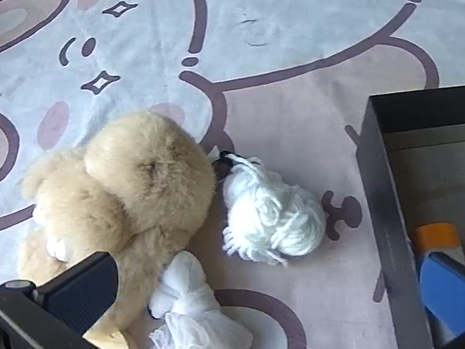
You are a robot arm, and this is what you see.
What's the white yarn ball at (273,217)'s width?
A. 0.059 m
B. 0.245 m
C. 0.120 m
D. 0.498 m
A.

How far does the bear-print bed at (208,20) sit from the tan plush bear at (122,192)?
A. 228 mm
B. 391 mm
A.

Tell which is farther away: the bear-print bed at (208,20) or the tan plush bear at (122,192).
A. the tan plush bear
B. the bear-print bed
B.

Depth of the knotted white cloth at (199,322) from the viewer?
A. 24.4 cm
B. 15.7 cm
A.

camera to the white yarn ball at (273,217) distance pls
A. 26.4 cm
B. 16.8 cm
A.

